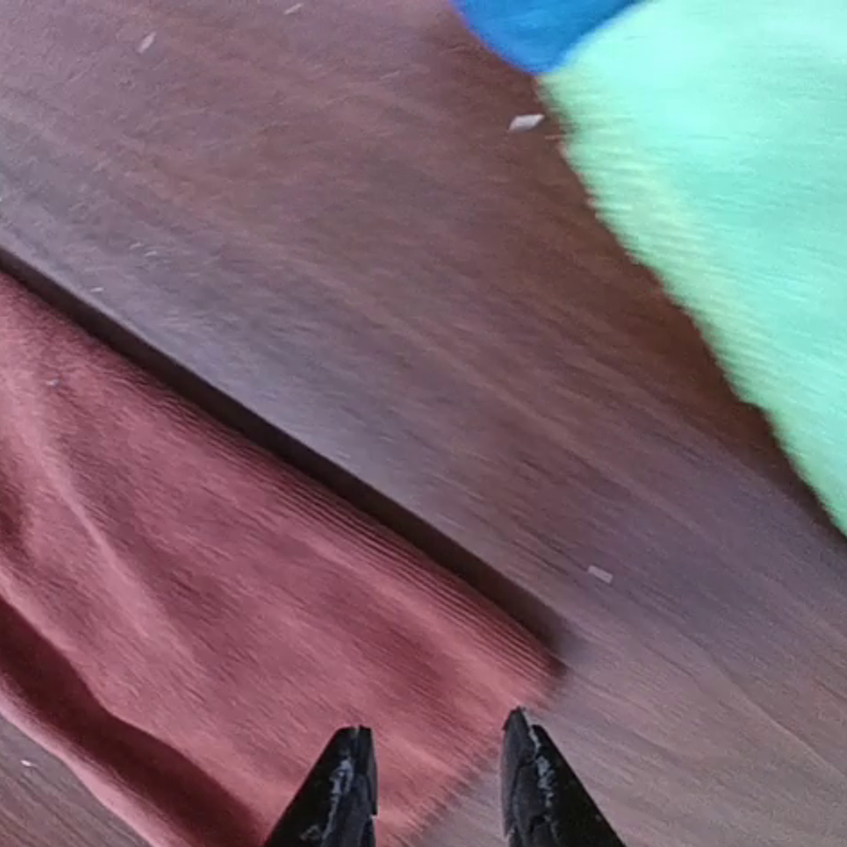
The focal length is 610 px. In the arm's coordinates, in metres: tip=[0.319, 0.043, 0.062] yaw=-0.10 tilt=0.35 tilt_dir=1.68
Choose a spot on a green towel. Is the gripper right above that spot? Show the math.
Green towel: pixel (788, 153)
Going straight down, the gripper lands at: (457, 631)
Error right in the image ~ 0.055 m
Error up in the image ~ 0.095 m
Image right, in the arm's axes = (cos(yaw), sin(yaw)) = (cos(-0.10), sin(-0.10)) = (0.995, -0.100)
Image up, in the arm's axes = (-sin(yaw), cos(yaw)) = (0.100, 0.995)
Move = error right * image right + error up * image up = 0.055 * (0.995, -0.100) + 0.095 * (0.100, 0.995) = (0.064, 0.089) m
Target = tip + move = (0.319, 0.043) + (0.064, 0.089) = (0.383, 0.132) m
Distance to move = sqrt(0.064**2 + 0.089**2) = 0.110 m
Lined up (within 0.02 m)? 0.110 >= 0.02, so no
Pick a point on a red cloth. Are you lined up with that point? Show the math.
Red cloth: pixel (160, 601)
Going straight down, the gripper lands at: (457, 631)
Error right in the image ~ -0.083 m
Error up in the image ~ 0.004 m
Image right, in the arm's axes = (cos(yaw), sin(yaw)) = (cos(-0.10), sin(-0.10)) = (0.995, -0.100)
Image up, in the arm's axes = (-sin(yaw), cos(yaw)) = (0.100, 0.995)
Move = error right * image right + error up * image up = -0.083 * (0.995, -0.100) + 0.004 * (0.100, 0.995) = (-0.082, 0.012) m
Target = tip + move = (0.319, 0.043) + (-0.082, 0.012) = (0.237, 0.055) m
Distance to move = sqrt((-0.082)**2 + 0.012**2) = 0.083 m
Lined up (within 0.02 m)? 0.083 >= 0.02, so no
